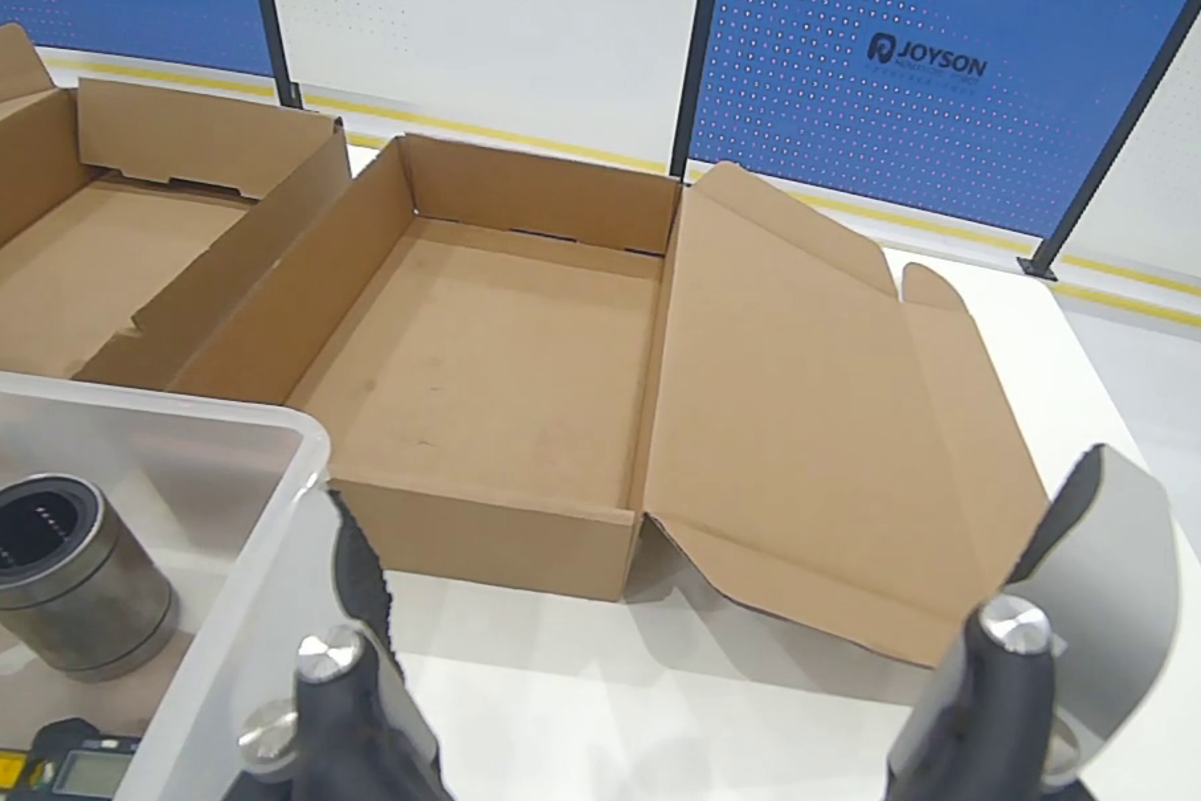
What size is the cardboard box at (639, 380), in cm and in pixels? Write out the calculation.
Actual size ≈ 48.4 cm
Edge pixels: (233, 307), (1027, 450)
Apparent size = √((1027 - 233)² + (450 - 307)²) = 807 px
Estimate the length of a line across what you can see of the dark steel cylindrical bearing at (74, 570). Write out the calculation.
Actual size ≈ 5.2 cm
Edge pixels: (12, 634), (124, 521)
Apparent size = √((124 - 12)² + (634 - 521)²) = 159 px
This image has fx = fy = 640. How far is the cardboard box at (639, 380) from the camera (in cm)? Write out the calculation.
Depth = focal length × actual size / apparent size = 640 × 48.4 / 807 = 38.4 cm
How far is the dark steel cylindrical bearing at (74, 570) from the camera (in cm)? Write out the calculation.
Depth = focal length × actual size / apparent size = 640 × 5.2 / 159 = 20.9 cm
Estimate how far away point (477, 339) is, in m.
0.417
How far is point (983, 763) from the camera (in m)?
0.066
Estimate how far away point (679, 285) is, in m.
0.380
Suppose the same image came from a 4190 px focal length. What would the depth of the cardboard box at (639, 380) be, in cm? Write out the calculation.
Depth = focal length × actual size / apparent size = 4190 × 48.4 / 807 = 251.3 cm
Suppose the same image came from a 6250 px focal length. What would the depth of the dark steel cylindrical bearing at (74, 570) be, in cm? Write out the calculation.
Depth = focal length × actual size / apparent size = 6250 × 5.2 / 159 = 204.4 cm
